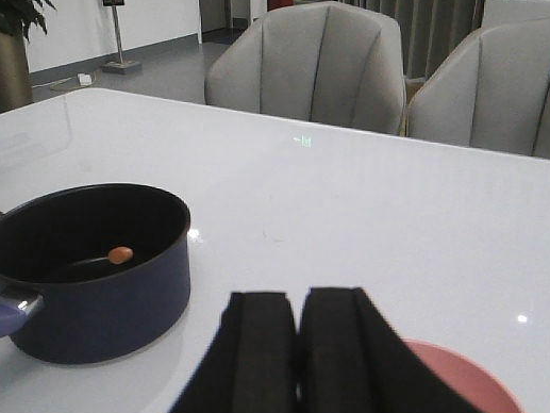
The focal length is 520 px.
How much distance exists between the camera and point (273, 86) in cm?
127.7

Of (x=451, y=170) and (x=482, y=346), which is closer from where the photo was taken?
(x=482, y=346)

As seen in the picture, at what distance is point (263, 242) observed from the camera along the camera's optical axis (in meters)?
0.59

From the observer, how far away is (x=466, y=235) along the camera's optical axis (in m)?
0.61

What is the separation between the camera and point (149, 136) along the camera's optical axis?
0.90 m

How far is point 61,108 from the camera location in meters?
1.04

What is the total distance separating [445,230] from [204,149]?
1.341 ft

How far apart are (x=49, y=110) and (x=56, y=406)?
2.527 ft

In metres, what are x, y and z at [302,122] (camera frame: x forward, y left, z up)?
(0.960, -0.051, 0.154)

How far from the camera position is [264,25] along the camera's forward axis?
125.8 centimetres

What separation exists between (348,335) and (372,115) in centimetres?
106.8

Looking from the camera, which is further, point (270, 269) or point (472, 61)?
point (472, 61)

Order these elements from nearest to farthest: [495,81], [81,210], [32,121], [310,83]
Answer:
[81,210], [32,121], [495,81], [310,83]

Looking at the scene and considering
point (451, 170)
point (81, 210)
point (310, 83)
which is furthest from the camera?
point (310, 83)

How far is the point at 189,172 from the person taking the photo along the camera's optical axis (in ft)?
2.52

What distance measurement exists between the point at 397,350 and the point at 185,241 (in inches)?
14.59

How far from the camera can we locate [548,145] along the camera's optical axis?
104.8 cm

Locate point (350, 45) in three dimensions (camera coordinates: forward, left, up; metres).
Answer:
(1.185, -0.173, 0.369)

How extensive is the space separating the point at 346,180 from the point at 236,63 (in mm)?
619

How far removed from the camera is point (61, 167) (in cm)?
78.6

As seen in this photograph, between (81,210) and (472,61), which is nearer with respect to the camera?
(81,210)

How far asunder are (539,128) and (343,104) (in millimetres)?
417

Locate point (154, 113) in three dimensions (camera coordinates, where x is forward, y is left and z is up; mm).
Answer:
(1016, 233, 181)
